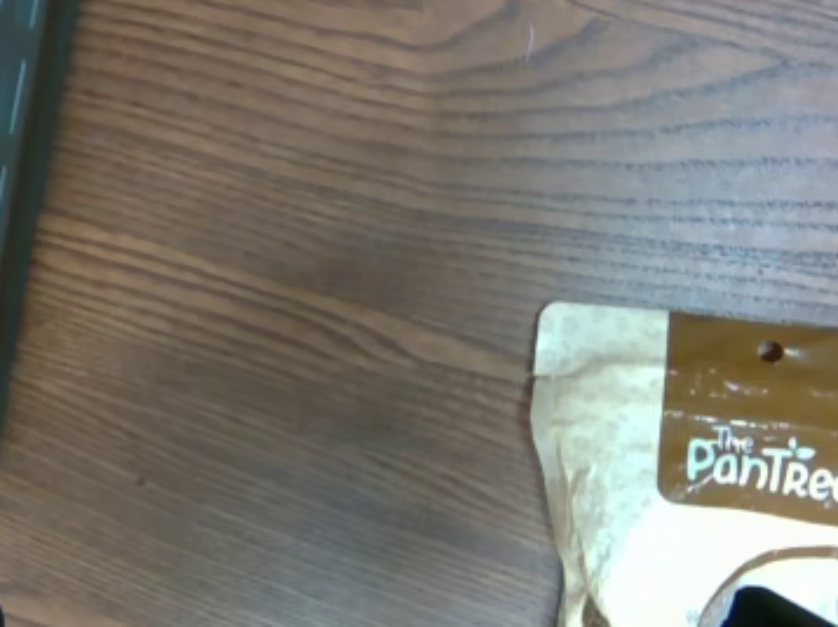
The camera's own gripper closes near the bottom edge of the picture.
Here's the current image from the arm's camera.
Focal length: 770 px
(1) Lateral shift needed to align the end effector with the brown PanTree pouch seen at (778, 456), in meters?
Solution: Estimate: 0.140 meters to the right.
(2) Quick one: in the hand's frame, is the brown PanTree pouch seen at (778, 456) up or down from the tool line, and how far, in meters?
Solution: Shift 0.068 meters down.
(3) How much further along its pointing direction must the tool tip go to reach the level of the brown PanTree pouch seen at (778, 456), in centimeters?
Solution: 13.7 centimeters.
